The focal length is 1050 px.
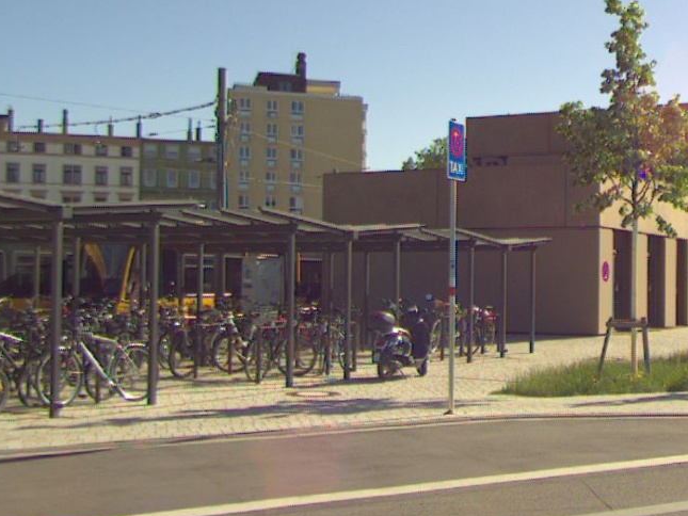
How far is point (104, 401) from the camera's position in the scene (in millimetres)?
13616

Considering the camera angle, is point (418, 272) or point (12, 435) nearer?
point (12, 435)

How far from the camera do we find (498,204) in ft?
96.2

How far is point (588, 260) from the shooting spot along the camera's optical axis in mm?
27775

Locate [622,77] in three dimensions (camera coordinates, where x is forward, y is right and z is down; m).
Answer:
(16.23, 4.43, -2.78)

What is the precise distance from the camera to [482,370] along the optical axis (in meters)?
18.2

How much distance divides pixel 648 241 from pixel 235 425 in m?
24.5

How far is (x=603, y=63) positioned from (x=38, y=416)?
9.48 meters

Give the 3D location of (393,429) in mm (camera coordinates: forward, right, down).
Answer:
(10347, 503, 1603)

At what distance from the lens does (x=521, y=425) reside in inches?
408

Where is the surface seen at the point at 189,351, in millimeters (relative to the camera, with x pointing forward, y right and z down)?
(17710, -2399, 1446)

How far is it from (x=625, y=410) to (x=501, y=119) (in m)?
29.2

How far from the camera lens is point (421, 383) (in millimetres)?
15913

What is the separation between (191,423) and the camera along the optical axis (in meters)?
10.8

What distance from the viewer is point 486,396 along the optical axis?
13333 millimetres

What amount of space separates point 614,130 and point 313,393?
237 inches

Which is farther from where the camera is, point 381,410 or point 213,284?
point 213,284

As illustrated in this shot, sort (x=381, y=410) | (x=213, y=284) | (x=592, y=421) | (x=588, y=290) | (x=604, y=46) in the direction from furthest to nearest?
(x=213, y=284), (x=588, y=290), (x=604, y=46), (x=381, y=410), (x=592, y=421)

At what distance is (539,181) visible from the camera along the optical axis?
93.7 feet

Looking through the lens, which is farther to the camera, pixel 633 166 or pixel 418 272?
pixel 418 272

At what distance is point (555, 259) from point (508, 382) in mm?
13133

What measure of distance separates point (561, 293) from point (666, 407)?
55.8ft

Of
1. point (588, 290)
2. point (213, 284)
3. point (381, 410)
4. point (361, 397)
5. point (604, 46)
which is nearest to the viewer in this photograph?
point (381, 410)
